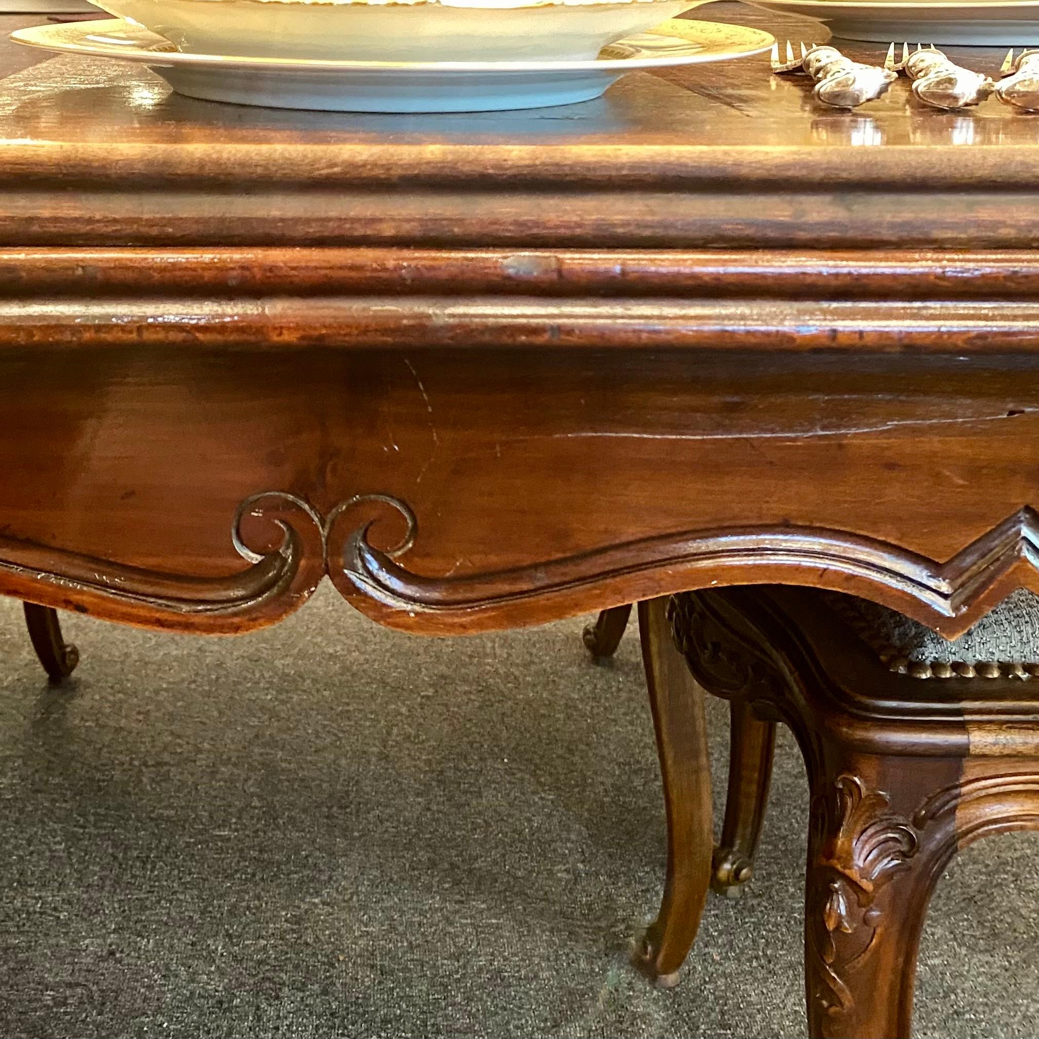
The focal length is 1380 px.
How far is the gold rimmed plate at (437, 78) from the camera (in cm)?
48.7
